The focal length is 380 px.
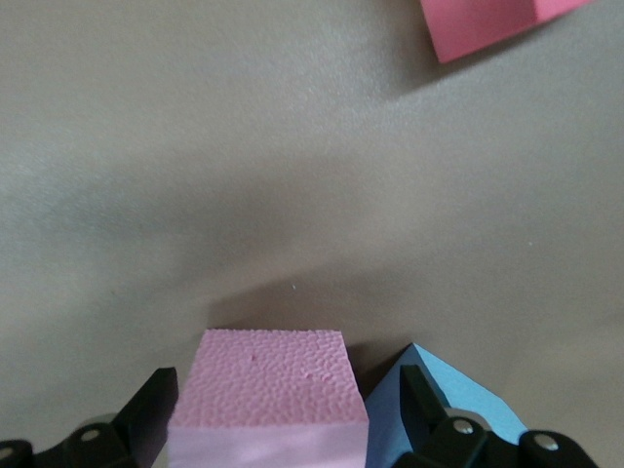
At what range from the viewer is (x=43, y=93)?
0.137 metres

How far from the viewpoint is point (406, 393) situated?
0.139 metres

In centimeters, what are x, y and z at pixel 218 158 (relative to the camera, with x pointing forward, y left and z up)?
(14.7, 3.7, 3.0)

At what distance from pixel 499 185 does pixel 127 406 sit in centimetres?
16.1

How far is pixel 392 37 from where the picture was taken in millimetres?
140

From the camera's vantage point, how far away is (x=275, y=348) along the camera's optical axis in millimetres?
152

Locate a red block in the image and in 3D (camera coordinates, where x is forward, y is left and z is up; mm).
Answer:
[497, 24], at (104, -51, 59)

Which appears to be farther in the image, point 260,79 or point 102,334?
point 102,334

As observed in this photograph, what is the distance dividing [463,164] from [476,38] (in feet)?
0.168

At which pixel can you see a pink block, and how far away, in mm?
[268, 391], 128 mm

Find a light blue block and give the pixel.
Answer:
(449, 399)

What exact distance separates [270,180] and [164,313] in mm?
73

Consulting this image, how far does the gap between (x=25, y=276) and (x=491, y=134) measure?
7.82 inches

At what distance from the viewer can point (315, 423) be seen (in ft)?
0.370

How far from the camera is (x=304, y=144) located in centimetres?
14.8

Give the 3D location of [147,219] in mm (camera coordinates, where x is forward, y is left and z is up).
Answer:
(151, 67, 6)

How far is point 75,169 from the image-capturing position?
0.144 metres

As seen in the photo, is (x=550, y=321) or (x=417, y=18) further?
(x=550, y=321)

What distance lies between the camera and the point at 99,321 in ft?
0.524
